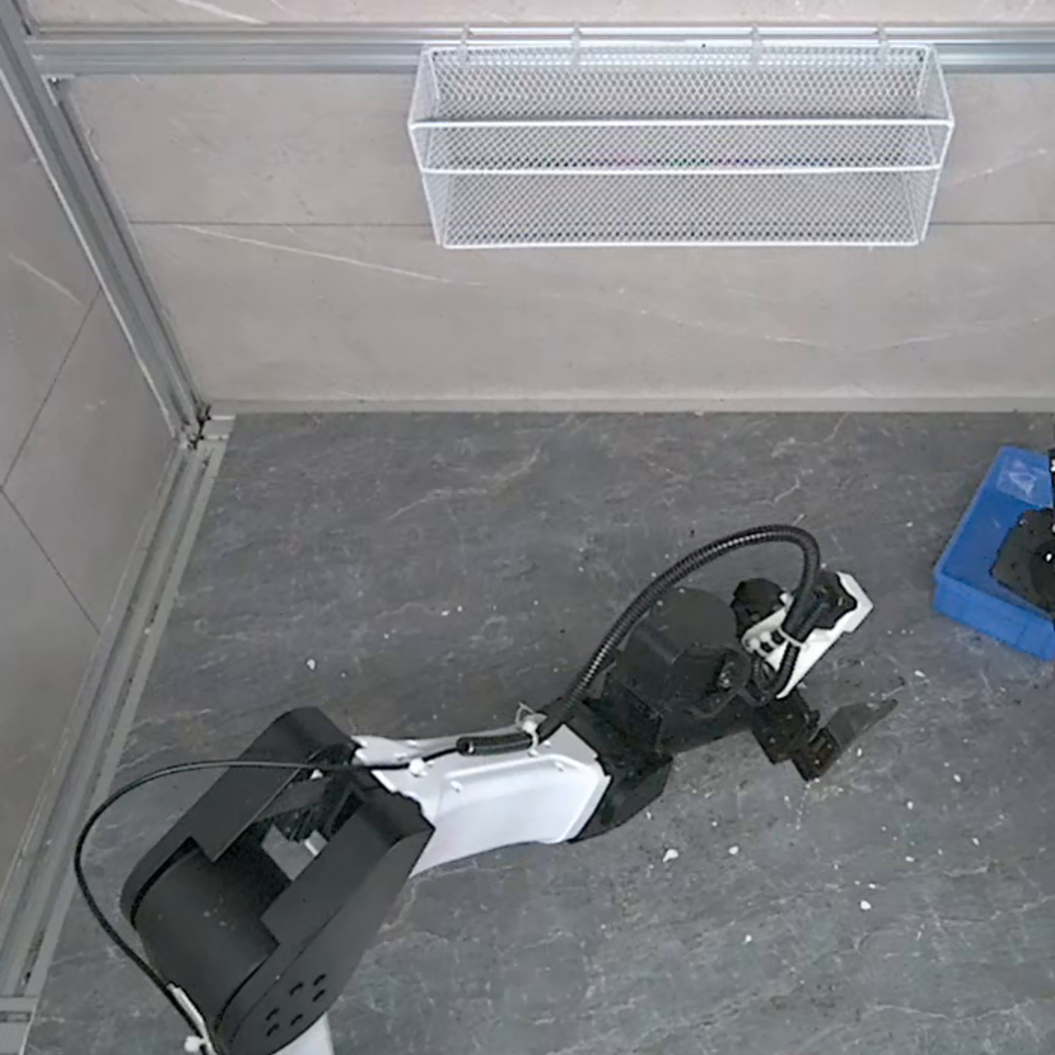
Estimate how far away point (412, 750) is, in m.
0.554
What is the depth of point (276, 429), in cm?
122.2
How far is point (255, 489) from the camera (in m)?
1.165
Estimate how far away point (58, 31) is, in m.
0.929
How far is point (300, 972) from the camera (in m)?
0.473
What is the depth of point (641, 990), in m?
0.838
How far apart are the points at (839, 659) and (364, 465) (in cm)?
54.4
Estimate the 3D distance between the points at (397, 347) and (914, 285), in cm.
56.3
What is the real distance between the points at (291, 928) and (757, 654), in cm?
36.6
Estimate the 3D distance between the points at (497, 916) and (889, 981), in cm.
31.0
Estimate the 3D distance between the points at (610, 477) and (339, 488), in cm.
28.7
